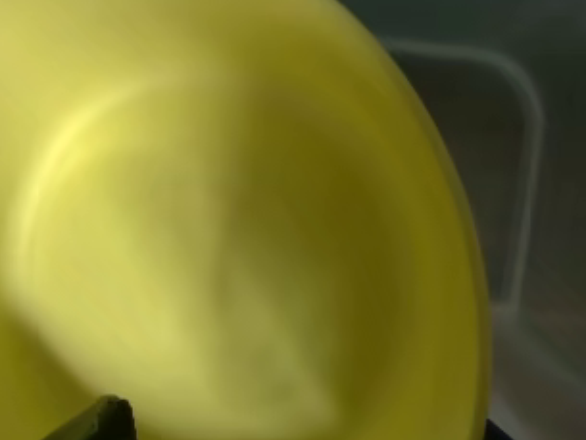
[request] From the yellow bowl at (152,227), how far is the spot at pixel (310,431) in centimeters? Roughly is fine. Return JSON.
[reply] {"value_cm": 5}
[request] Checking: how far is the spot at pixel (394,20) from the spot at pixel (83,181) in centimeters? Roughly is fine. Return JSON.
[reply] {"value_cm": 9}
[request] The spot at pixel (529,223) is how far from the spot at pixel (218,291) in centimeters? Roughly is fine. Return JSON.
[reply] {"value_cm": 9}
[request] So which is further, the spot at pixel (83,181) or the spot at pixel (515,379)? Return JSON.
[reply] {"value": "spot at pixel (515,379)"}
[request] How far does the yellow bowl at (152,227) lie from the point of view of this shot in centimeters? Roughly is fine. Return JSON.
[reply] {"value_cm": 13}
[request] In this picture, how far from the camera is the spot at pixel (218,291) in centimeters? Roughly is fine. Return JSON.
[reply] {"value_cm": 13}
